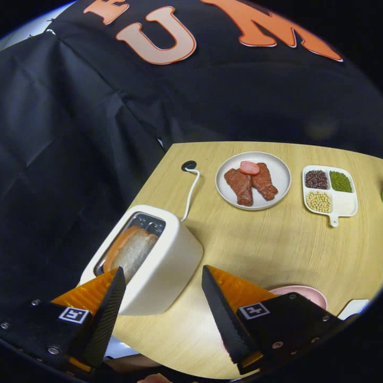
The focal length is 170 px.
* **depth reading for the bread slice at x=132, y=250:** 234 mm
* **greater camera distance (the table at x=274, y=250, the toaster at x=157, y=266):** The table
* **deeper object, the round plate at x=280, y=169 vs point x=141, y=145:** Point x=141, y=145
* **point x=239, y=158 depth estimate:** 507 mm
